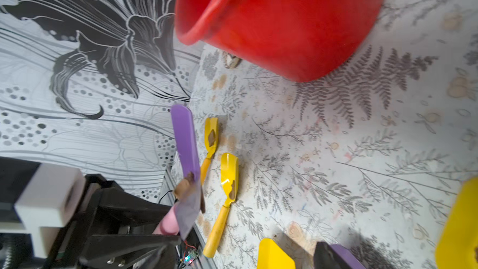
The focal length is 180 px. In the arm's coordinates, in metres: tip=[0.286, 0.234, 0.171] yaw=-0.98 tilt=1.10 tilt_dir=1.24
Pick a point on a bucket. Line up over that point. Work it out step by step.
Bucket: pixel (282, 28)
Spot straight below the gripper: (361, 234)
Gap right in the image ≈ 0.004 m
Gap up in the image ≈ 0.172 m
Image right, in the arm's axes = (cos(yaw), sin(yaw)) = (cos(-0.98), sin(-0.98)) = (0.557, -0.830)
Image up, in the arm's axes = (-sin(yaw), cos(yaw)) = (0.830, 0.557)
Move = gap right × image right + gap up × image up = 0.004 × (0.557, -0.830) + 0.172 × (0.830, 0.557) = (0.145, 0.092) m
Target = tip + move = (0.286, 0.234) + (0.145, 0.092) = (0.431, 0.326) m
Length of the move = √(0.145² + 0.092²) = 0.172 m
Lined up to begin with (within 0.02 m)? 0.172 ≥ 0.02, so no
